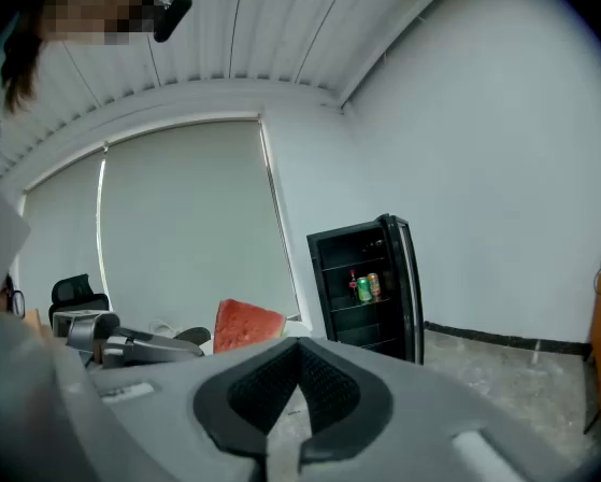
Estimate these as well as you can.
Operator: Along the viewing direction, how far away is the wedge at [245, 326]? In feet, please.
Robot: 0.5
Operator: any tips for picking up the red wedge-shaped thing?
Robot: grip it gently by the sides
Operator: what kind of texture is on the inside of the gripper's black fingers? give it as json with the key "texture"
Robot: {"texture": "small raised grid or bumps"}
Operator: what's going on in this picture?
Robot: a gripper's-eye view of a pale room with an open black fridge holding a few drinks, a red wedge that looks like watermelon, an office chair and big covered windows.
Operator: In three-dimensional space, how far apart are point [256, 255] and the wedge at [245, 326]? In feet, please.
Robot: 4.0
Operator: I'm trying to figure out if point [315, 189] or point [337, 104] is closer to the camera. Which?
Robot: point [315, 189]
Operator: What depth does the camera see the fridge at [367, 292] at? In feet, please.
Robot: 2.4
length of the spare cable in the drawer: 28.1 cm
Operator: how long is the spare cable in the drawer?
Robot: the spare cable in the drawer is 28.1 cm long.
